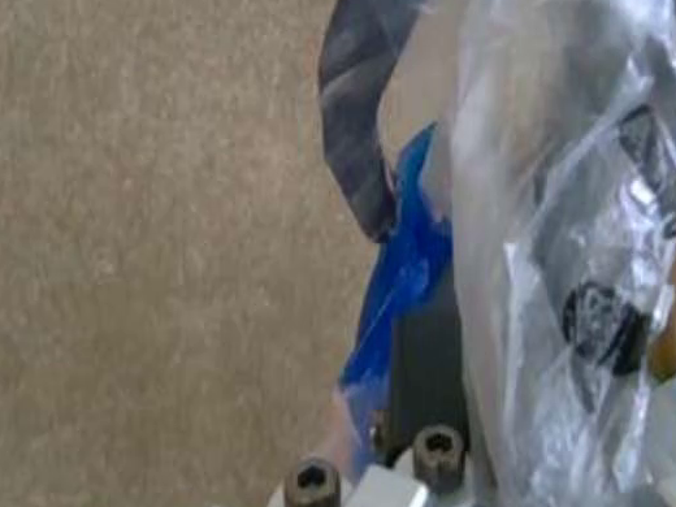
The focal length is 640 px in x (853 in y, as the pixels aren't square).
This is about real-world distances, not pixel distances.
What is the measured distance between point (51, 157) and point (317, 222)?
213 mm

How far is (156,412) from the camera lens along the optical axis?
0.471m

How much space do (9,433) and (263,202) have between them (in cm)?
22.9

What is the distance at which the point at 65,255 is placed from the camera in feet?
1.658

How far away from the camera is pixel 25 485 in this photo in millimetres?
434

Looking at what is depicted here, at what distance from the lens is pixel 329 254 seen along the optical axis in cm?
55.8

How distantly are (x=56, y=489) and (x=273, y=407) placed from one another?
14.9 centimetres

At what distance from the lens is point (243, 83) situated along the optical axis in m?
0.612

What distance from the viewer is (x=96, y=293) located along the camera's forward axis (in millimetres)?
498

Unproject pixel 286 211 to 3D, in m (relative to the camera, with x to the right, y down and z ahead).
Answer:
(-0.042, -0.027, 0.566)

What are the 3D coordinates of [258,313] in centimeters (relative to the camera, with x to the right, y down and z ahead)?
(-6.2, 3.7, 52.0)

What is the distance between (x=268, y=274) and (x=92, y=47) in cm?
22.0

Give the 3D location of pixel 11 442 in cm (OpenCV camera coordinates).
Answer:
(-21.3, 9.4, 44.3)

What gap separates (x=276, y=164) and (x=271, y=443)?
196 millimetres

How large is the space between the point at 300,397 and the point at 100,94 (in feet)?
0.856

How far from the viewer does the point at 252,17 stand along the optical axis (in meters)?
0.647

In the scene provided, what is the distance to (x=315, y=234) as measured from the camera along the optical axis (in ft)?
1.850

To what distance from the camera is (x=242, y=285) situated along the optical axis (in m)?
0.528
